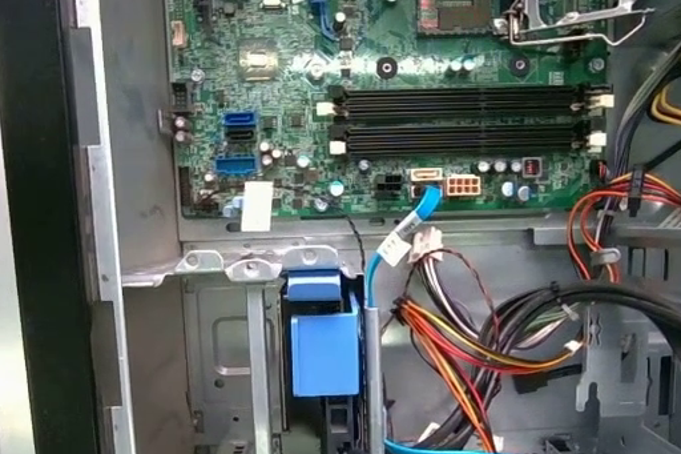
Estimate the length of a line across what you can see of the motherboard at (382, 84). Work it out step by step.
True size: about 24.1 cm
Opposite edges: (171, 86), (604, 82)
Size in pixels = sqrt((604 - 171)^2 + (86 - 82)^2) = 433 px
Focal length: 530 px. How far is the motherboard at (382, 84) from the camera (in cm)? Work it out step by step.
Depth = focal length * true size / size in pixels = 530 * 24.1 / 433 = 29.5 cm
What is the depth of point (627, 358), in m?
0.271
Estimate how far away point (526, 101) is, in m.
0.291
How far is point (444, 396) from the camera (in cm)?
32.9
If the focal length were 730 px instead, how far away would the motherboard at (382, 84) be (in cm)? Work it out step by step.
Depth = focal length * true size / size in pixels = 730 * 24.1 / 433 = 40.6 cm
